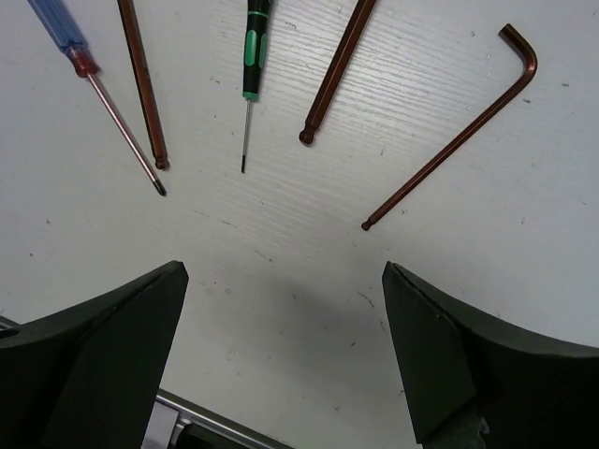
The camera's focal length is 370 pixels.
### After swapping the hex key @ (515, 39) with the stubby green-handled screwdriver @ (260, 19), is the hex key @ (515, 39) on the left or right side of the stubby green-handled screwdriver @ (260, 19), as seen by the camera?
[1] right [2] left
2

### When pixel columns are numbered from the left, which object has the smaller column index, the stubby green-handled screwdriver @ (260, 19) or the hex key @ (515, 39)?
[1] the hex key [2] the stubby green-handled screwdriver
2

